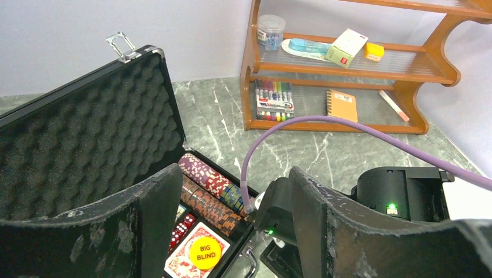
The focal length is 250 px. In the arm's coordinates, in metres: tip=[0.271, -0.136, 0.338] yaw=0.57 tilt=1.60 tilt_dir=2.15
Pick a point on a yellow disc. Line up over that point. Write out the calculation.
Yellow disc: pixel (205, 251)
Going straight down, the gripper lands: below the image
Gap right in the image ≈ -0.011 m
Gap up in the image ≈ 0.038 m
Image right, in the arm's axes = (cos(yaw), sin(yaw)) = (cos(0.57), sin(0.57)) = (0.842, 0.540)
Image up, in the arm's axes = (-sin(yaw), cos(yaw)) = (-0.540, 0.842)
Move = gap right × image right + gap up × image up = -0.011 × (0.842, 0.540) + 0.038 × (-0.540, 0.842) = (-0.030, 0.026) m
Goal = tip + move = (0.271, -0.136) + (-0.030, 0.026) = (0.241, -0.110) m
Length of the move = √((-0.030)² + 0.026²) = 0.040 m
Lined up before moving (within 0.02 m)? 0.040 ≥ 0.02, so no
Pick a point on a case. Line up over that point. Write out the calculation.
Case: pixel (93, 136)
Going straight down, the gripper lands: below the image
Gap right in the image ≈ -0.183 m
Gap up in the image ≈ 0.141 m
Image right, in the arm's axes = (cos(yaw), sin(yaw)) = (cos(0.57), sin(0.57)) = (0.842, 0.540)
Image up, in the arm's axes = (-sin(yaw), cos(yaw)) = (-0.540, 0.842)
Move = gap right × image right + gap up × image up = -0.183 × (0.842, 0.540) + 0.141 × (-0.540, 0.842) = (-0.230, 0.020) m
Goal = tip + move = (0.271, -0.136) + (-0.230, 0.020) = (0.041, -0.116) m
Length of the move = √((-0.230)² + 0.020²) = 0.231 m
Lined up before moving (within 0.02 m)? 0.231 ≥ 0.02, so no
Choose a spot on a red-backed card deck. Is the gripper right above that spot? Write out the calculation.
Red-backed card deck: pixel (176, 260)
Going straight down, the gripper lands: below the image
Gap right in the image ≈ -0.054 m
Gap up in the image ≈ 0.024 m
Image right, in the arm's axes = (cos(yaw), sin(yaw)) = (cos(0.57), sin(0.57)) = (0.842, 0.540)
Image up, in the arm's axes = (-sin(yaw), cos(yaw)) = (-0.540, 0.842)
Move = gap right × image right + gap up × image up = -0.054 × (0.842, 0.540) + 0.024 × (-0.540, 0.842) = (-0.058, -0.009) m
Goal = tip + move = (0.271, -0.136) + (-0.058, -0.009) = (0.213, -0.145) m
Length of the move = √((-0.058)² + (-0.009)²) = 0.059 m
Lined up (within 0.02 m)? 0.059 ≥ 0.02, so no
